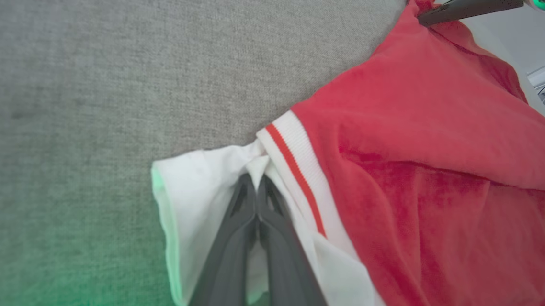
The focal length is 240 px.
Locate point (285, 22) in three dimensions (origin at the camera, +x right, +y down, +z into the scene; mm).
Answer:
(8, -78, 137)

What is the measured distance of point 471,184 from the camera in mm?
159

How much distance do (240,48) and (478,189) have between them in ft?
0.581

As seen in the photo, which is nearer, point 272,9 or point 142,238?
point 142,238

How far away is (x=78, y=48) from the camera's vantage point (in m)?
0.084

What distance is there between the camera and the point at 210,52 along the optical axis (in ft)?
0.360

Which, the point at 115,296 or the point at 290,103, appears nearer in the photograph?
the point at 115,296

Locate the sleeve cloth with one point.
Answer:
(198, 191)

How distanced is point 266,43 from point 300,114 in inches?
1.81

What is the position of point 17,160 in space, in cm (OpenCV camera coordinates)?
(-8.2, 0.3, 6.8)

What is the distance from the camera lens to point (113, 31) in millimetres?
91

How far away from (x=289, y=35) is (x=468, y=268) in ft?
0.569

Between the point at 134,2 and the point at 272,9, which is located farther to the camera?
the point at 272,9

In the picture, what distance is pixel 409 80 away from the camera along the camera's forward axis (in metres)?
0.165

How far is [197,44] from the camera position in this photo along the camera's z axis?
108mm

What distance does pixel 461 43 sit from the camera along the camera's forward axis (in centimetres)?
22.5

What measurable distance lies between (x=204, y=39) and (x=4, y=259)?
4.33 inches

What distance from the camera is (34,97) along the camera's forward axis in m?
0.074
